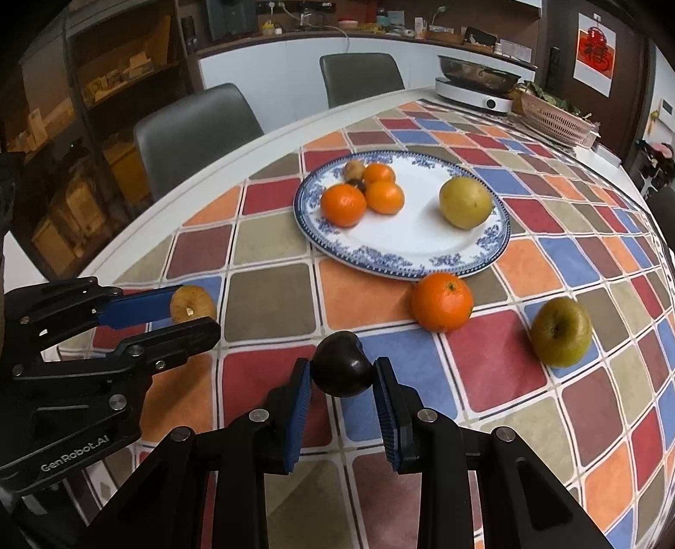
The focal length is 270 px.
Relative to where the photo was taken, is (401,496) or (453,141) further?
(453,141)

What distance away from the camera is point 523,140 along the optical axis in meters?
0.43

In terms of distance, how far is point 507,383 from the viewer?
13.8 cm

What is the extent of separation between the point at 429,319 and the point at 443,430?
0.313ft

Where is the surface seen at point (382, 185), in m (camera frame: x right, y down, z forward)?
(0.041, -0.082, 0.235)

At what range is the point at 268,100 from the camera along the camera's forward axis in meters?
0.87

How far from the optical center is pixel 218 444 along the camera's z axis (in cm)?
6.2

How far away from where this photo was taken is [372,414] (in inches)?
5.40

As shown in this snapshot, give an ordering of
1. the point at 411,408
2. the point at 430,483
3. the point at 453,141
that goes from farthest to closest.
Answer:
the point at 453,141, the point at 411,408, the point at 430,483

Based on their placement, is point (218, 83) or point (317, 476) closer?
point (317, 476)

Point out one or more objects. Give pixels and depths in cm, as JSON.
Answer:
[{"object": "green apple", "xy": [560, 332], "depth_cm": 12.2}, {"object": "dark purple fruit", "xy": [342, 364], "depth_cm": 10.3}]

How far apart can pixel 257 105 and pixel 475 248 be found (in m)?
1.01

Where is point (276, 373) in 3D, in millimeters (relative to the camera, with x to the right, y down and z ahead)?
(-39, 62, 158)

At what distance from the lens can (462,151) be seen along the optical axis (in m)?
0.36

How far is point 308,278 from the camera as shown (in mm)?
206

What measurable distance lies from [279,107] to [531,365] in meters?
1.16

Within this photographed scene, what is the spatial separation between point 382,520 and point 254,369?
0.401 feet

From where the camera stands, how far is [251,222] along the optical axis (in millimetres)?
262
